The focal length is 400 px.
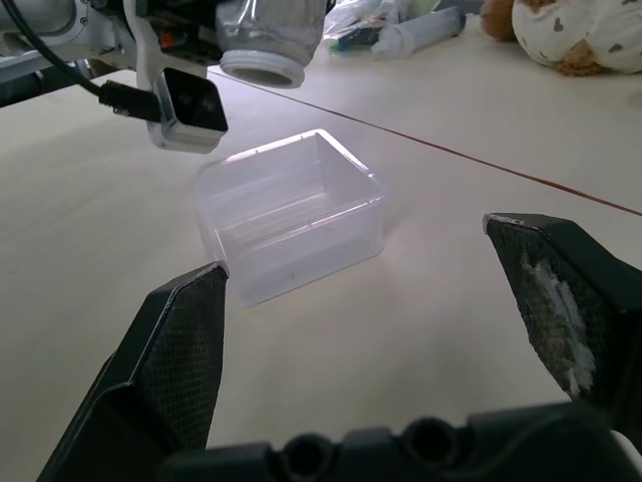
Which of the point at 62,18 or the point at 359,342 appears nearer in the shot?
the point at 359,342

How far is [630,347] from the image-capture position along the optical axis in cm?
5.6

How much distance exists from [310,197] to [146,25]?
0.470 feet

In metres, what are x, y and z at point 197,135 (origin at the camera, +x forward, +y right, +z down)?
(0.249, -0.075, -0.067)

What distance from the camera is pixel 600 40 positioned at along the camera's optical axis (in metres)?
0.332

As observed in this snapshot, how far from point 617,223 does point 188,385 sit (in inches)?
9.09

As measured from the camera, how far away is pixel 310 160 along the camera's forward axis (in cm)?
27.2

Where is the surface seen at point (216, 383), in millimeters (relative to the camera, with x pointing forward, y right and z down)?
(83, -21, 30)

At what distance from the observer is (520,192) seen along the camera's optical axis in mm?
243

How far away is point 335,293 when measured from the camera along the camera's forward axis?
0.201 meters

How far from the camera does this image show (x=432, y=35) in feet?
1.676

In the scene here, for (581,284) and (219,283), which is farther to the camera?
(219,283)

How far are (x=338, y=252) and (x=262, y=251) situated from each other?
42 mm

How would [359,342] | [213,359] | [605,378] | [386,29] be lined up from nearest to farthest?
[605,378] → [213,359] → [359,342] → [386,29]

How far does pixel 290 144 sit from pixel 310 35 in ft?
0.240

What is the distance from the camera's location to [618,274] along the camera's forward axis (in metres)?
0.061

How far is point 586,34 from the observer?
13.24 inches

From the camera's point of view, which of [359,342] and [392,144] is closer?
[359,342]

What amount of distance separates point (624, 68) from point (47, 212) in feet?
1.698

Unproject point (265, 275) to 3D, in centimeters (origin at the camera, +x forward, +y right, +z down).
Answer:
(19.7, -2.5, 1.7)

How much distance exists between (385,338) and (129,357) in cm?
12.6

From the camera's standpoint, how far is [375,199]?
200 mm

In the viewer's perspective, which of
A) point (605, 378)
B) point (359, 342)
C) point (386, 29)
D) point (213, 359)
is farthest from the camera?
point (386, 29)
